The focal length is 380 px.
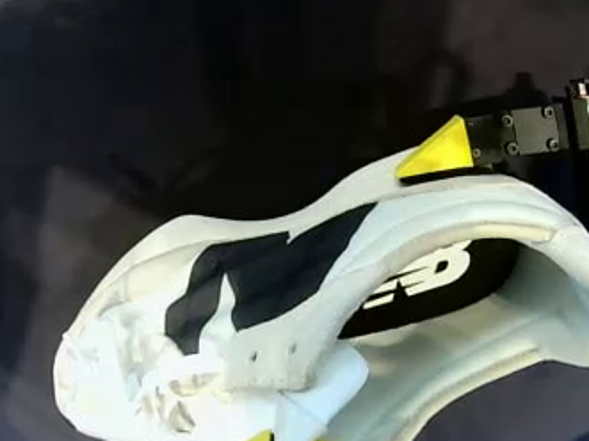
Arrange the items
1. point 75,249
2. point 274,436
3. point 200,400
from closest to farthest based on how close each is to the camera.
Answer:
point 274,436 < point 200,400 < point 75,249

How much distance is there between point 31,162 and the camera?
177 mm

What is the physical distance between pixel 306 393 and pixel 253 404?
0.73 inches

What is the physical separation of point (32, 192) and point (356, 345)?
7.92 inches

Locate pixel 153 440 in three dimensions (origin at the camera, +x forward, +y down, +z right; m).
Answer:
(0.127, 0.088, -0.058)

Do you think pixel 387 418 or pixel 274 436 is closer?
pixel 274 436

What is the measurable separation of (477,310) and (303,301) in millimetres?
101

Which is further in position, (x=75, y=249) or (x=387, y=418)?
(x=75, y=249)

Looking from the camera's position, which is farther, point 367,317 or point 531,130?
point 367,317

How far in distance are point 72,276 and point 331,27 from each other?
202mm

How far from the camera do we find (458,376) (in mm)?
133

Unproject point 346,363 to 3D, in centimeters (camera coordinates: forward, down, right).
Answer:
(10.8, 4.3, 1.6)

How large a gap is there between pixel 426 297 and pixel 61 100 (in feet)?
0.701

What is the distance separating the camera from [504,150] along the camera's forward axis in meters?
0.138

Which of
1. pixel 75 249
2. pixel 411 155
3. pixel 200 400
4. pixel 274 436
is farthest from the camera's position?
pixel 75 249

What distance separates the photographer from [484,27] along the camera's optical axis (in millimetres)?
166

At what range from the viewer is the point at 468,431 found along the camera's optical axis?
10.35 inches

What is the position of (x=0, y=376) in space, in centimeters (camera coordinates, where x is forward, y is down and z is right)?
(22.4, 11.7, -24.8)

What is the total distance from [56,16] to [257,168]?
0.474 ft

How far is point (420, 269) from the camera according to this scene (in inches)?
6.50

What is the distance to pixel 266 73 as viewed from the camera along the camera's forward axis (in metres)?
0.173

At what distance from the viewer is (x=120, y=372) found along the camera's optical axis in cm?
13.0

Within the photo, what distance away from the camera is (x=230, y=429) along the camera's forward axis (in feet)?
0.358
